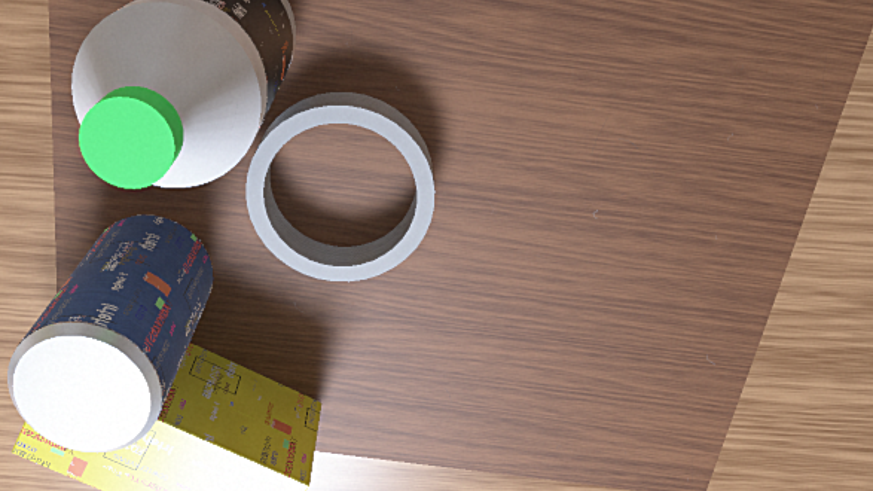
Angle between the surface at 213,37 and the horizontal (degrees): 57
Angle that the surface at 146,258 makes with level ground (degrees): 90
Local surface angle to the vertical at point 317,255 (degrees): 1
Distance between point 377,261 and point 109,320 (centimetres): 14.1
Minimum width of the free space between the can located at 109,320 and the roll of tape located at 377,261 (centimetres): 3.6
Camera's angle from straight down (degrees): 25
